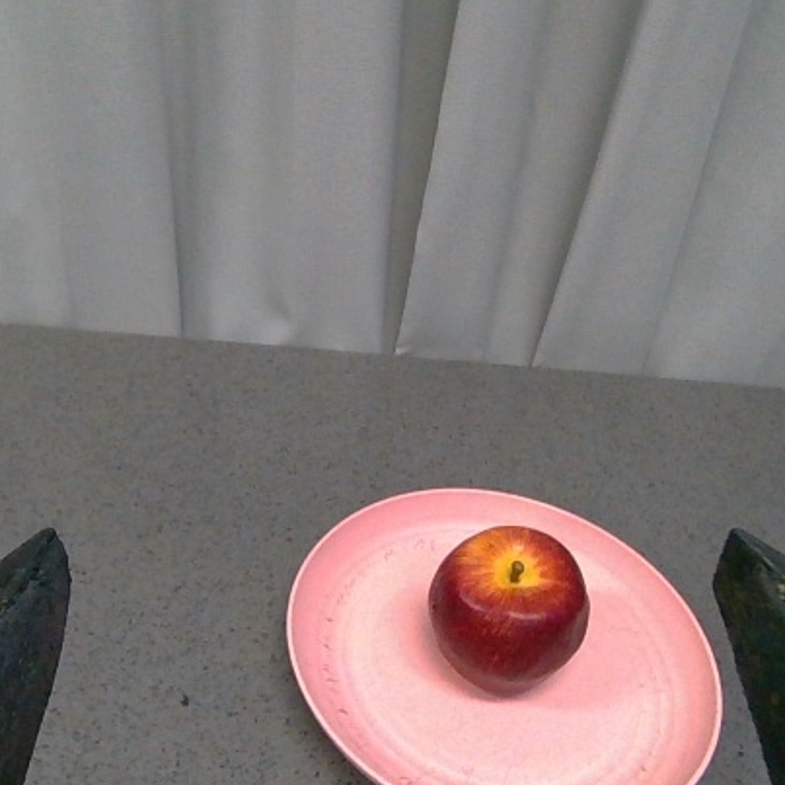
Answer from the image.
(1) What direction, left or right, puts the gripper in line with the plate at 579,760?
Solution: right
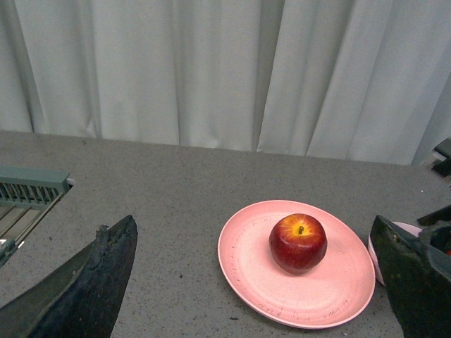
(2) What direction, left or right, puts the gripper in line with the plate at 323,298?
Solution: right
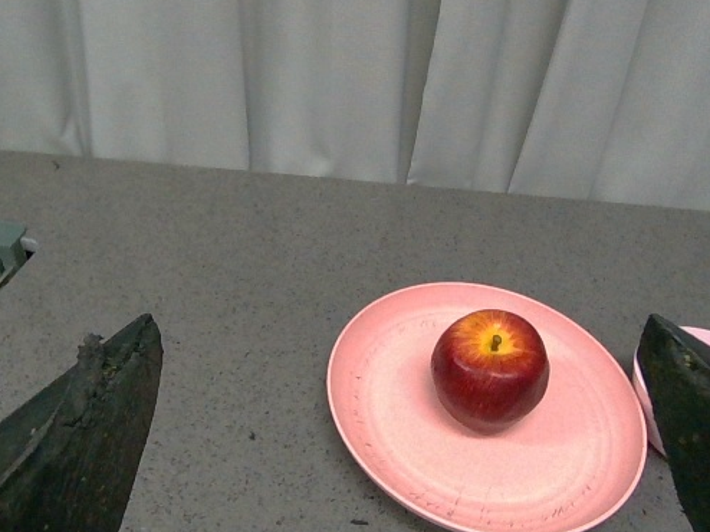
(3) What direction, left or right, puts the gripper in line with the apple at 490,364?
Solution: right
